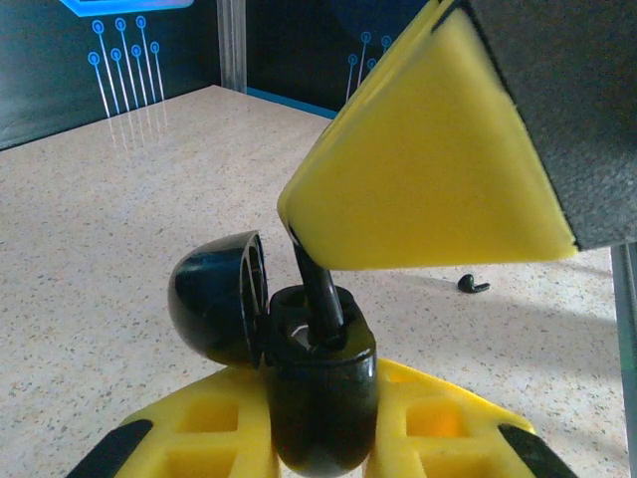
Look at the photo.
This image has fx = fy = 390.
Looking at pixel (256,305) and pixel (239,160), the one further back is pixel (239,160).
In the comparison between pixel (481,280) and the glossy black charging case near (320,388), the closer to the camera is the glossy black charging case near (320,388).
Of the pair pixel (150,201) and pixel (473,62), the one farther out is pixel (150,201).
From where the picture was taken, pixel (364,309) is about 33.3cm away.
